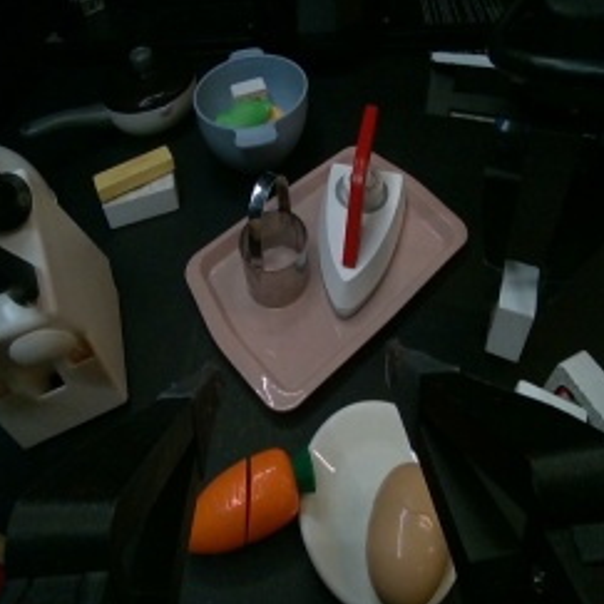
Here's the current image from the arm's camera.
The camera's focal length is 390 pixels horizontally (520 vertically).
How far off is the red handle at (354, 227) from the metal cup at (277, 252)? Report lengths in cm. A rough figure will do. Spell it out.
Answer: Eight centimetres.
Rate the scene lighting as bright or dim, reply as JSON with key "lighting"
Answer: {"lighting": "dim"}
how far the spot at (224, 418) from the spot at (200, 359)
Report lengths in cm. A rough figure will do. Spell it out.
Answer: Five centimetres.
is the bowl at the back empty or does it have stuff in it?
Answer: It has a few items in it, including something green.
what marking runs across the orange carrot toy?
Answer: a dark dividing line
i need the depth for the red handle at (354, 227)
Report lengths in cm. A rough figure will do. Spell it out.
Answer: Thirty-one centimetres.
